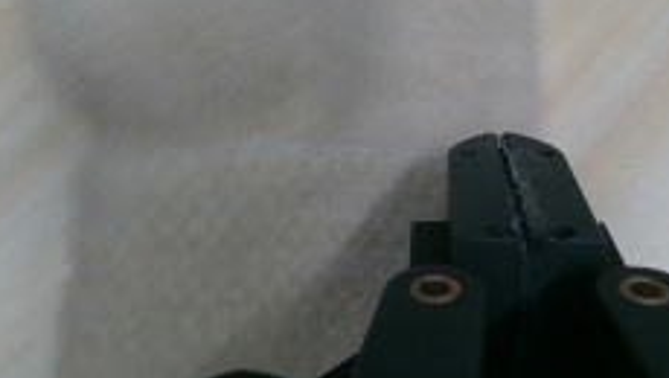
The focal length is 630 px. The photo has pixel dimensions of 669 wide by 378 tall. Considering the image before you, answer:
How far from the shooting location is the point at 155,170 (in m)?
0.126

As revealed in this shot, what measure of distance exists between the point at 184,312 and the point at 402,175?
0.152 ft

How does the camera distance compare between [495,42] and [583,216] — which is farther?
[495,42]

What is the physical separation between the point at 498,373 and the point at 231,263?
2.31 inches

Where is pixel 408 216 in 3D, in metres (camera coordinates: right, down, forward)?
(0.015, 0.005, 0.121)

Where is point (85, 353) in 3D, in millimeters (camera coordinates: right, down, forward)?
(-42, 28, 119)

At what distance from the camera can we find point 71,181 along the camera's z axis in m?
0.126

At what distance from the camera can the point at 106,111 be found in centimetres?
12.9

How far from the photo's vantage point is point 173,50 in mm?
131

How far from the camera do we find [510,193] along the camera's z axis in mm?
85

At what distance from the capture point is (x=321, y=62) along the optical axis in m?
0.129

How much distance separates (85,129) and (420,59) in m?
0.066

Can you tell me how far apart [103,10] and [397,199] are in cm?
7.0

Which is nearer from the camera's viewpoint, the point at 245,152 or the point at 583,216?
the point at 583,216

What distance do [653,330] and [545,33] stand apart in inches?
3.31

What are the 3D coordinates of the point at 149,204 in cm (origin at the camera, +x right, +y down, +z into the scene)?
(-3.3, 0.3, 12.4)

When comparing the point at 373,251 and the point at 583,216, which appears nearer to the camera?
the point at 583,216

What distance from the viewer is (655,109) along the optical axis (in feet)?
0.405

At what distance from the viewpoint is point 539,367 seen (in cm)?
7.7

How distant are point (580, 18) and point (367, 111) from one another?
5.1 cm

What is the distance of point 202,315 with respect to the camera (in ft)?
0.391
